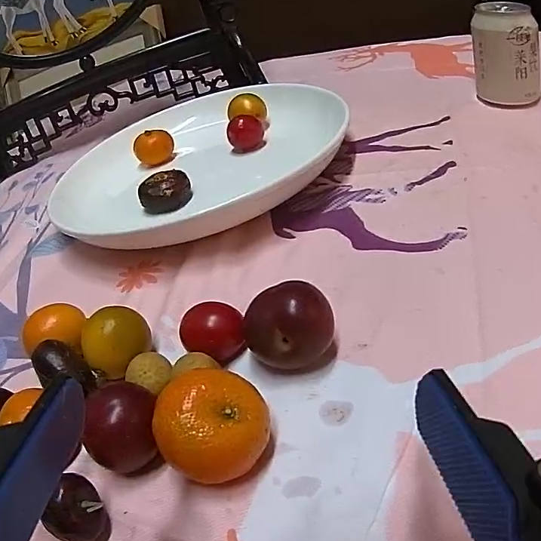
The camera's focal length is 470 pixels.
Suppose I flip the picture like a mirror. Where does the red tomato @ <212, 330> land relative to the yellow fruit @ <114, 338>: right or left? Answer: left
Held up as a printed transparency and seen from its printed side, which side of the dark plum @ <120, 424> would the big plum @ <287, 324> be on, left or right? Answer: right
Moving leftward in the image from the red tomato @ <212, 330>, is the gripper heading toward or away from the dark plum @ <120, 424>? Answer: toward
